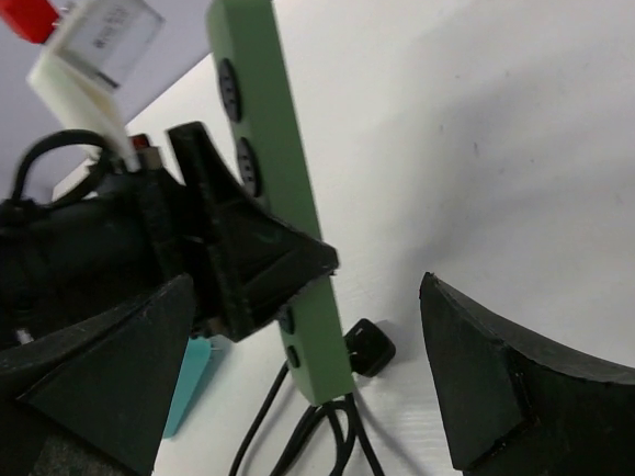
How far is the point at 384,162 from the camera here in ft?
1.24

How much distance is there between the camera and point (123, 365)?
0.10 metres

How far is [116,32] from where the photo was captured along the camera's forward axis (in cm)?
17.0

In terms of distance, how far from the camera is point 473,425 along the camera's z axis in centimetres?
9.7

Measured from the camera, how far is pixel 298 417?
369mm

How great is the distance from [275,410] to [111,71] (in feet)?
1.03

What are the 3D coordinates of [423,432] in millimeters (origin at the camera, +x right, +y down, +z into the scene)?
(74, 136, 300)

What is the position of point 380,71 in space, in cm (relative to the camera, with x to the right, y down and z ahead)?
(6.0, -15.9, 40.8)

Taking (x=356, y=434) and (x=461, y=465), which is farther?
(x=356, y=434)

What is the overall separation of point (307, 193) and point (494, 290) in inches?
5.85

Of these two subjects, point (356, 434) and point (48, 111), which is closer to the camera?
point (356, 434)

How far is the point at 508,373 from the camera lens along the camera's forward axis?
78 millimetres

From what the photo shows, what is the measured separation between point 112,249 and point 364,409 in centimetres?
23.3

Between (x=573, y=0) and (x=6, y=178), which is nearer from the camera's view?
(x=573, y=0)

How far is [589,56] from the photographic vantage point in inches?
11.47

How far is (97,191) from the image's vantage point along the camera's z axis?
0.676 feet

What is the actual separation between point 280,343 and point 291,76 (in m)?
0.30

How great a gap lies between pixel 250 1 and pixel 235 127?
0.212ft

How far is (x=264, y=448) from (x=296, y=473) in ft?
0.13

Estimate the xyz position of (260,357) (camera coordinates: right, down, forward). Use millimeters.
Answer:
(-55, 114, 414)

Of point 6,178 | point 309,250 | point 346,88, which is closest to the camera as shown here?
point 309,250

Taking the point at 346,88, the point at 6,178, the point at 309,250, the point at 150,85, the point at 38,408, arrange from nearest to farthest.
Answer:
the point at 38,408 → the point at 309,250 → the point at 346,88 → the point at 150,85 → the point at 6,178

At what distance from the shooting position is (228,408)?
0.42 m
